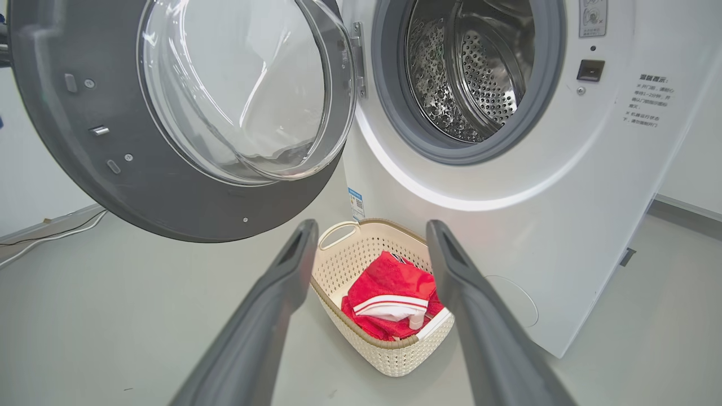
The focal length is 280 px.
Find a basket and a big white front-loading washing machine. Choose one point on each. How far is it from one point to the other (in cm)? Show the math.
Basket: at (344, 257), depth ≈ 58.7 cm
Big white front-loading washing machine: at (510, 105), depth ≈ 37.3 cm
Difference across the image ≈ 33.0 cm
Depth difference = 58.7 - 37.3 = 21.4 cm
Total distance = √(difference across the image² + depth difference²) = √(33.0² + 21.4²) = 39.3 cm
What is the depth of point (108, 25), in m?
0.236
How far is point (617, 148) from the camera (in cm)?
27.7
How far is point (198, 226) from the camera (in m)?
0.328
